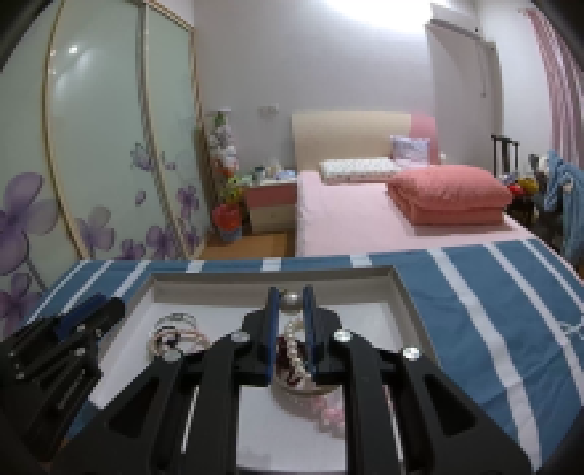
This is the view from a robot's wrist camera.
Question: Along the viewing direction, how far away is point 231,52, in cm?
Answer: 155.3 centimeters

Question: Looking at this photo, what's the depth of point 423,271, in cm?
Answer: 26.9 centimeters

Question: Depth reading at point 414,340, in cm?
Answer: 17.0 centimeters

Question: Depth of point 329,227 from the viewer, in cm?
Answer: 108.1 centimeters

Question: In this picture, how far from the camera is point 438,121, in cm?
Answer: 173.2 centimeters

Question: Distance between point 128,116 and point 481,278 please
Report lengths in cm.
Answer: 162.2 centimeters

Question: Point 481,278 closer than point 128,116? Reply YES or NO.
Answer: YES

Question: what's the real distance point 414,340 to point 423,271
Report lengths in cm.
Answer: 13.0 centimeters

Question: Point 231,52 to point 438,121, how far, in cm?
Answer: 215.8 centimeters

